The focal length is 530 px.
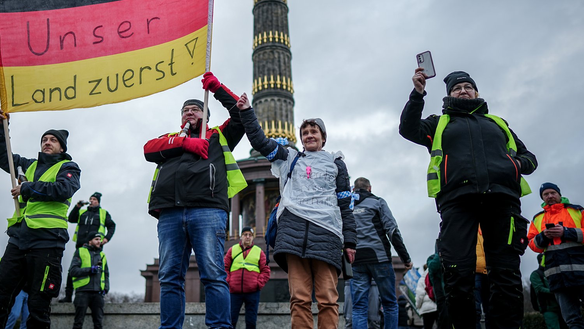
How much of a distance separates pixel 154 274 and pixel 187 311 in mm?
17450

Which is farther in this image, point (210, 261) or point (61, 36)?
point (61, 36)

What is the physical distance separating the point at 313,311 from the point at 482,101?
495 cm

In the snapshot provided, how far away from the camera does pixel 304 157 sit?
426cm

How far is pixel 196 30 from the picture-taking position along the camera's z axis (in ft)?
15.5

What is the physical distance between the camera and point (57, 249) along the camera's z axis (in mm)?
4192

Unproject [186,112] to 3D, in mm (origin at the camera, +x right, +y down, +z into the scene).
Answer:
(-885, -433, 4365)

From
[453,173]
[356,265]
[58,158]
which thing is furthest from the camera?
[356,265]

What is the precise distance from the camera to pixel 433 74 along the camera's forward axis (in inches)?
150

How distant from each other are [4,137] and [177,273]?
211 centimetres

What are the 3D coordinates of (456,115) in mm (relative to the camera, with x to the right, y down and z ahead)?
(1214, -359, 4006)

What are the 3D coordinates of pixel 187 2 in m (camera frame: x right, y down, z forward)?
(-0.98, -1.52, 4.86)

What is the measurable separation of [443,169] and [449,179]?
0.34 feet

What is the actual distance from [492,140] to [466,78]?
61cm

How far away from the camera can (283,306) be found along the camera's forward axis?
827cm

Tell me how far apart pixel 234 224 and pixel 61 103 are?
22935 millimetres

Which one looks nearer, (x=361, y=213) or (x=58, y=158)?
(x=58, y=158)

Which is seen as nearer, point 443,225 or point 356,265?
point 443,225

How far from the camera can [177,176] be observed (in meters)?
3.94

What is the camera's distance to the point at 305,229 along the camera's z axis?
3892 mm

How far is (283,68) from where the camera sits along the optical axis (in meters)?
32.7

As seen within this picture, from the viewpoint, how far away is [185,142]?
398 centimetres

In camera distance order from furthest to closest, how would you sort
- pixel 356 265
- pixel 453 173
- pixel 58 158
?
1. pixel 356 265
2. pixel 58 158
3. pixel 453 173
